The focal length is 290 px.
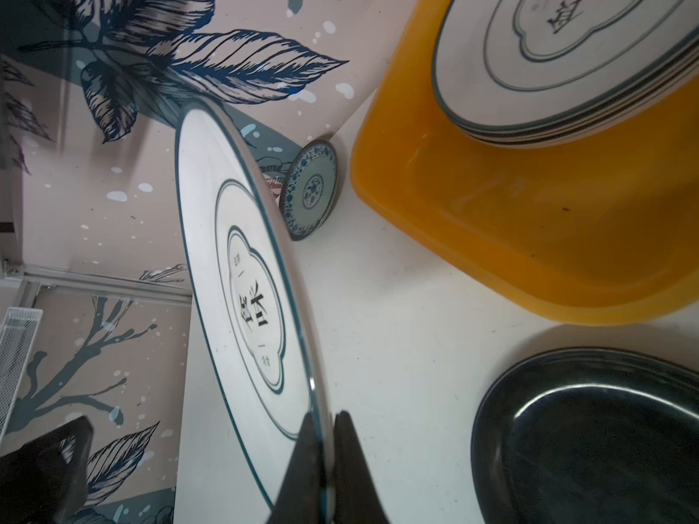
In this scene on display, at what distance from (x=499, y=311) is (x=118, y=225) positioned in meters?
0.700

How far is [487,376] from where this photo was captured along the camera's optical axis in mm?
234

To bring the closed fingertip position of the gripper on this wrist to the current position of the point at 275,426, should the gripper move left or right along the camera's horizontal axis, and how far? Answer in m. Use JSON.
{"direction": "left", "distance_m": 0.030}

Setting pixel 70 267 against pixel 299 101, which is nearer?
pixel 299 101

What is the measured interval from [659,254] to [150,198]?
670mm

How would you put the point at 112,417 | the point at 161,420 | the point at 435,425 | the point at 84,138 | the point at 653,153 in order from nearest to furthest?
the point at 653,153 → the point at 435,425 → the point at 84,138 → the point at 112,417 → the point at 161,420

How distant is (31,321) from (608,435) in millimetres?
899

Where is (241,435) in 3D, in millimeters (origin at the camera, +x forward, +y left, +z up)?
(181, 68, -102)

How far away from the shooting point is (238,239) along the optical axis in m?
0.134

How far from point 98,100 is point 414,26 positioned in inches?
16.17

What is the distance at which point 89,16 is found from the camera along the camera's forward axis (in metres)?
0.296

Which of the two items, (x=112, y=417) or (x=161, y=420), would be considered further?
(x=161, y=420)

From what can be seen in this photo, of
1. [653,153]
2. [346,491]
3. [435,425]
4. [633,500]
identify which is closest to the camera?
[346,491]

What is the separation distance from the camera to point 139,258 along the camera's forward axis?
691mm

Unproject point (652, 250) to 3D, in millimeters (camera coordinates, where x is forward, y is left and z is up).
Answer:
(181, -171, 6)

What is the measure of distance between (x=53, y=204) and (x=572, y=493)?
0.788 metres

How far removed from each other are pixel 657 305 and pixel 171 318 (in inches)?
38.12

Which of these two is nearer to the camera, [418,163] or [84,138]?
[418,163]

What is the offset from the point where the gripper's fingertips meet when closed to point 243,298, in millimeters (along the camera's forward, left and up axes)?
(55, 47, 31)

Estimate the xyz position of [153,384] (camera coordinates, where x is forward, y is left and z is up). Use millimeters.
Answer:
(747, 522, -306)

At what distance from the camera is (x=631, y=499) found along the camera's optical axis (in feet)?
0.550

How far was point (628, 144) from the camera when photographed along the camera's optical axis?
0.200 metres

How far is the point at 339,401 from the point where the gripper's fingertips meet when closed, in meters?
0.264

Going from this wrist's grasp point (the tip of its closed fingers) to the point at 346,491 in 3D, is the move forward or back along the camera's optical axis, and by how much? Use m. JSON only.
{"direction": "back", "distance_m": 0.030}

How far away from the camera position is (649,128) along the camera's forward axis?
0.195 meters

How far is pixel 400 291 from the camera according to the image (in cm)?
30.6

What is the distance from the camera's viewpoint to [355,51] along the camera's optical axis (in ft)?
1.227
